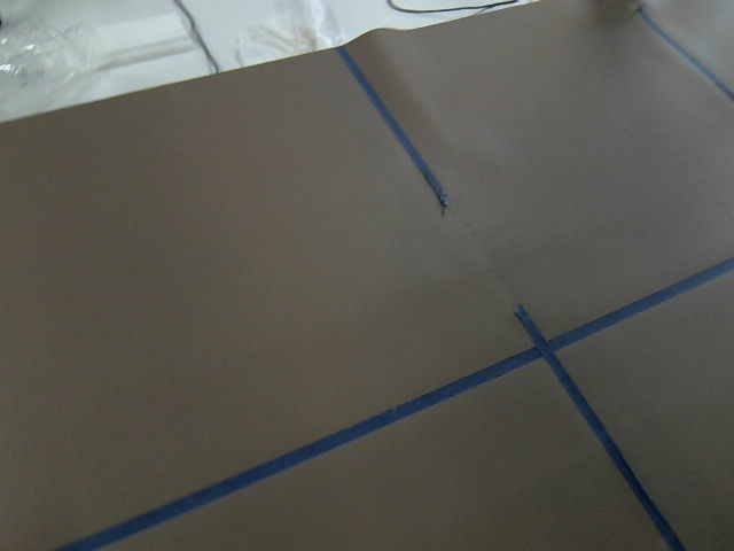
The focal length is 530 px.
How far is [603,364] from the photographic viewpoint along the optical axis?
420mm

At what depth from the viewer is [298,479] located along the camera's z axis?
1.173 ft

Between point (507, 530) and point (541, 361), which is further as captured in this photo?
point (541, 361)

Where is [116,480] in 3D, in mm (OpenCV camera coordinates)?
(-164, 132, 348)

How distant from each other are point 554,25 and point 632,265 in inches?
13.54

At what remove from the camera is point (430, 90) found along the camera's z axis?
0.568m

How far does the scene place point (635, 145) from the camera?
0.551m

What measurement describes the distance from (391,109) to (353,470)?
1.172 ft

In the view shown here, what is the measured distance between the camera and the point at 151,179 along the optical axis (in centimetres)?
47.6

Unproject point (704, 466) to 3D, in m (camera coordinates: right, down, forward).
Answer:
(0.245, 0.136, 0.385)

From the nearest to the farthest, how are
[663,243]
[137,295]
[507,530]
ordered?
[507,530] < [137,295] < [663,243]

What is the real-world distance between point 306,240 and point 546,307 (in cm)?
20.9

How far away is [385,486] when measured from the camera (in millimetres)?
360

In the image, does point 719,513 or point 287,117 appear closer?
point 719,513

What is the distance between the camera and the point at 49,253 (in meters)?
0.429

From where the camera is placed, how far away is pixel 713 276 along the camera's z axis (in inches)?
18.66

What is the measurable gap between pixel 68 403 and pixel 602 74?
0.620m

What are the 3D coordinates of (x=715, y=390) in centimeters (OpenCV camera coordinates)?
(27.3, 8.8, 41.7)

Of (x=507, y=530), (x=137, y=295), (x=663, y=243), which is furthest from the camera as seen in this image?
(x=663, y=243)

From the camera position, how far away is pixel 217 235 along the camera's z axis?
1.480 feet

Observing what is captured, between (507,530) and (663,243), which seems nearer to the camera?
(507,530)

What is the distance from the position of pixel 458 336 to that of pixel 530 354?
0.058 m

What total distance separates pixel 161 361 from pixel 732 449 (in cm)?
42.7
